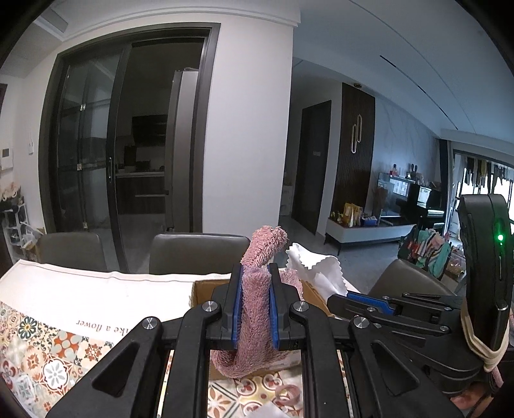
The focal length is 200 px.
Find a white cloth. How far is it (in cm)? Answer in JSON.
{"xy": [320, 270], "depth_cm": 16.3}
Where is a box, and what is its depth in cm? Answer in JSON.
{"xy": [202, 288], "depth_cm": 36.4}
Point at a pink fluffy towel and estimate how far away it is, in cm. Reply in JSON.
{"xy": [256, 351], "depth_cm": 9.0}
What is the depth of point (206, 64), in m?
1.035
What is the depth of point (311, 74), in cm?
206.6
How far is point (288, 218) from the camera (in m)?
3.656
